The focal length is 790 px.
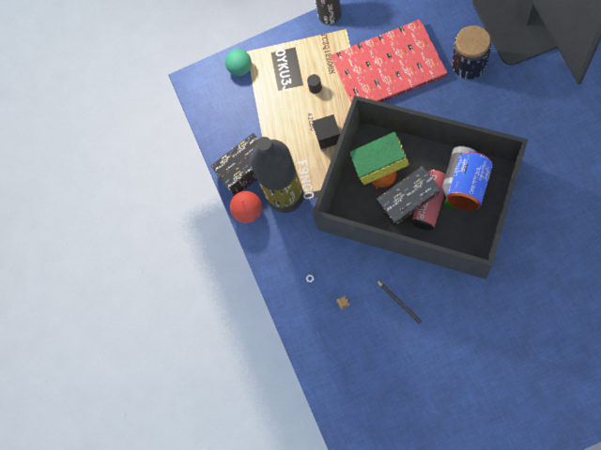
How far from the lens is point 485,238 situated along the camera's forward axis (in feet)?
5.900

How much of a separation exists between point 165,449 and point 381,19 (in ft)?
4.501

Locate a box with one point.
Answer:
[408,196]

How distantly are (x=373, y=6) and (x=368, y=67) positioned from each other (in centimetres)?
18.7

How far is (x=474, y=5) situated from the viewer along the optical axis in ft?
6.484

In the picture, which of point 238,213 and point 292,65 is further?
point 292,65

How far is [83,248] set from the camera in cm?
257.1

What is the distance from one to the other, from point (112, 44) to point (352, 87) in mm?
1206

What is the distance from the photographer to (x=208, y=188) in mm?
2581

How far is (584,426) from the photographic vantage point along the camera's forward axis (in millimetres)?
1654

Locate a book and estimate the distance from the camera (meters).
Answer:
(390, 64), 1.943 meters

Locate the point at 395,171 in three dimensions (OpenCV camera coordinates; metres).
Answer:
(0.221, -0.125, 1.836)

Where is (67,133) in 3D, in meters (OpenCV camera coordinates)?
(-0.797, -0.313, 2.708)

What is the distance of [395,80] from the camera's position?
6.325 feet

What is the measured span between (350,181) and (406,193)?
0.192 metres

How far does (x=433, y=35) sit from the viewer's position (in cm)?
197.5

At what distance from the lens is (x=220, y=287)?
2.474 metres

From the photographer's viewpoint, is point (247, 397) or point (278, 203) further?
point (247, 397)

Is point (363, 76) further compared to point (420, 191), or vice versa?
point (363, 76)
